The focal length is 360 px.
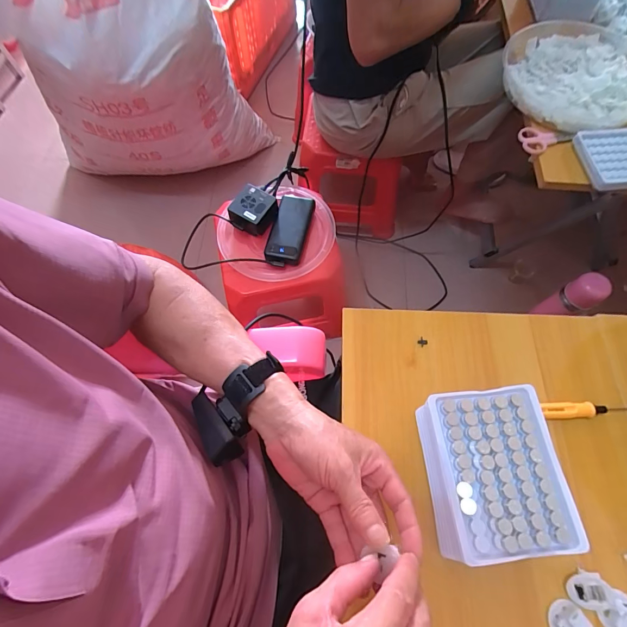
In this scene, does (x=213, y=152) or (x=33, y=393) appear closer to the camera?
(x=33, y=393)

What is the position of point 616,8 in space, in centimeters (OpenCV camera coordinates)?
(46.7, -47.0, 54.9)

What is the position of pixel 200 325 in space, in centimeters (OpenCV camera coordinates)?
(-11.2, 1.2, 35.3)

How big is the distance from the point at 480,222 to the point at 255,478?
850mm

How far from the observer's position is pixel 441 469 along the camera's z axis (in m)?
0.31

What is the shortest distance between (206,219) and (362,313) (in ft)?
1.50

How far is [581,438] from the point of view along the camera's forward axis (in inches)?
14.29

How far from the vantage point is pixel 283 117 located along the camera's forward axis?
1087mm

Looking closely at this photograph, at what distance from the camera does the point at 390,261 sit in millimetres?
1025

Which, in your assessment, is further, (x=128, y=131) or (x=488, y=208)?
(x=488, y=208)

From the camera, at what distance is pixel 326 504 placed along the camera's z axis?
1.022ft

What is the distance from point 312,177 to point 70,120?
1.722 ft

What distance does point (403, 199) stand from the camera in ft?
3.71

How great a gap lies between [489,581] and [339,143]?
73.5 centimetres

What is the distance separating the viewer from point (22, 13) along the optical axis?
55.7 cm

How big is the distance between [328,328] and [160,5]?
675 mm

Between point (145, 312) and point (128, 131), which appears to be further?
point (128, 131)

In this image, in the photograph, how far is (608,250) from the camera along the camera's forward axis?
2.675ft

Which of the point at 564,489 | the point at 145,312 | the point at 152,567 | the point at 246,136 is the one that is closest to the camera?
the point at 152,567

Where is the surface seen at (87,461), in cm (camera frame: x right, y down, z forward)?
(-14.6, 9.6, 23.1)

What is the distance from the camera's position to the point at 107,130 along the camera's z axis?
75.0 centimetres

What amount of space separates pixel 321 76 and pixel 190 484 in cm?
68.1

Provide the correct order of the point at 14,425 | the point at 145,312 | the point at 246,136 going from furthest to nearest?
1. the point at 246,136
2. the point at 145,312
3. the point at 14,425
